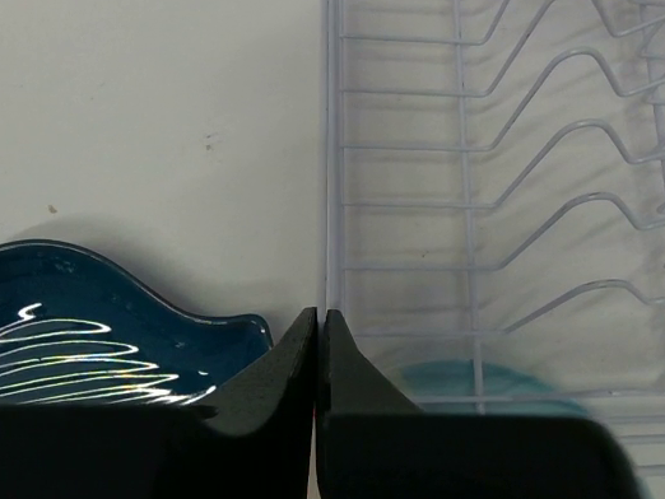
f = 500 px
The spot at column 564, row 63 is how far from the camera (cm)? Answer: I'd estimate 27.7cm.
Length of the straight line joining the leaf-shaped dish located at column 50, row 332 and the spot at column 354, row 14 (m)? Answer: Straight line: 0.220m.
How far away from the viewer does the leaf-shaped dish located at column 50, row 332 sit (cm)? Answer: Approximately 21.3cm.
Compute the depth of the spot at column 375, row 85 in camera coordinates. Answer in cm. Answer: It's about 26.7cm away.
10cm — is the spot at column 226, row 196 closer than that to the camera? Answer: no
